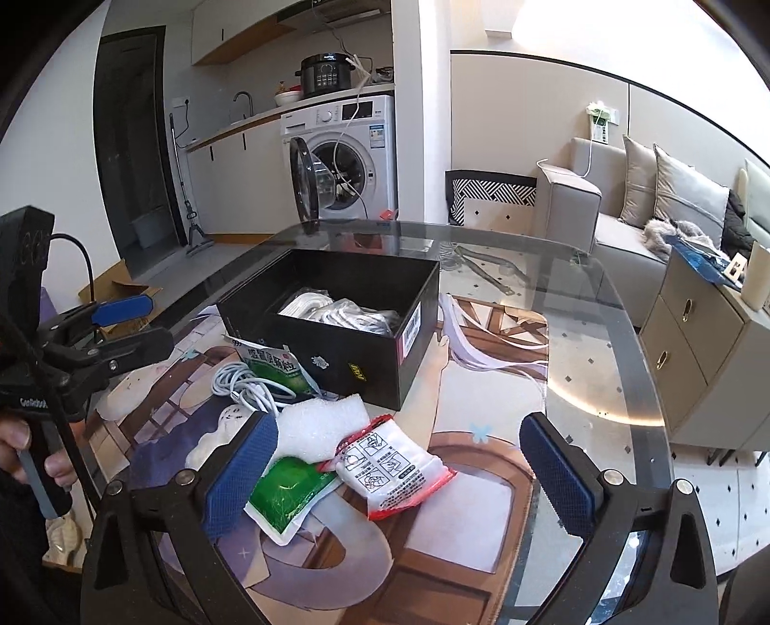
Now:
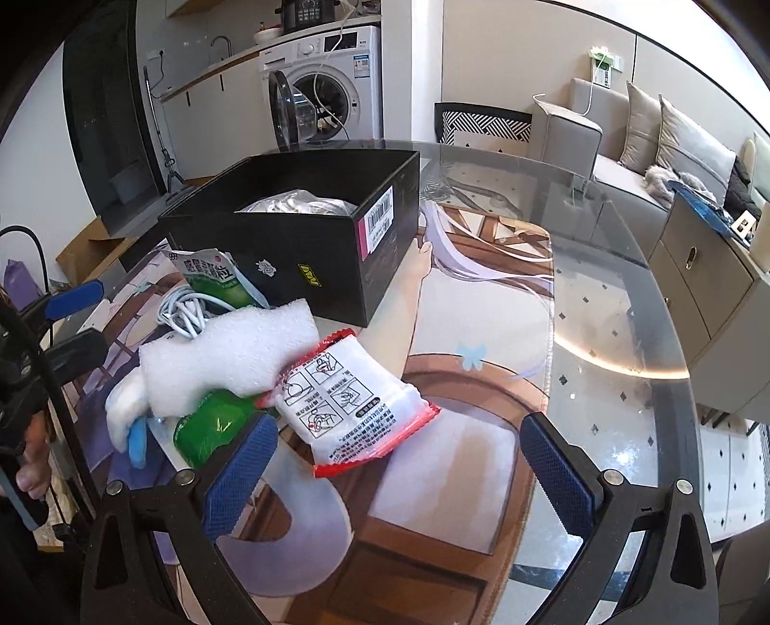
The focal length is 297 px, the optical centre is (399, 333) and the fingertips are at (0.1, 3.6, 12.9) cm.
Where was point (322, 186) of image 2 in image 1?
[356, 284]
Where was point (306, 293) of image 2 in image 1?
[355, 386]
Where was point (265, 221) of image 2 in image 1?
[323, 330]
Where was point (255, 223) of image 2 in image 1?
[315, 330]
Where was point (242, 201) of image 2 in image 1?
[282, 287]
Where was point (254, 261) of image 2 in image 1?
[310, 356]
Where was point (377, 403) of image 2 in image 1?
[413, 469]
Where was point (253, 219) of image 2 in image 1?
[312, 326]
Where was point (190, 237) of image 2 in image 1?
[250, 326]
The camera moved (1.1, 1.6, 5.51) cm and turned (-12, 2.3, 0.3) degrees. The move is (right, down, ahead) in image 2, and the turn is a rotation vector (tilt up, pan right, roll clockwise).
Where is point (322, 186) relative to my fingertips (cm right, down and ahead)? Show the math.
Match in image 1: (356, 284)
Lens distortion: too large to triangulate
Depth ≈ 23.1 cm
Right of the camera ≈ -6.8 cm
Down from the camera ≈ -12.9 cm
From the fingertips = (right, down, depth) - fingertips = (-6.8, -12.9, 23.1) - (0.1, 3.6, 12.9) = (-6.9, -16.5, 10.2) cm
Between the fingers? no
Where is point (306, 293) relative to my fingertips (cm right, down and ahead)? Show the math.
Match in image 1: (355, 386)
Lens distortion: too large to triangulate
Depth ≈ 17.0 cm
Right of the camera ≈ -5.5 cm
Down from the camera ≈ -2.4 cm
From the fingertips = (right, down, depth) - fingertips = (-5.5, -2.4, 17.0) - (0.1, 3.6, 12.9) = (-5.6, -6.0, 4.1) cm
Between the fingers? no
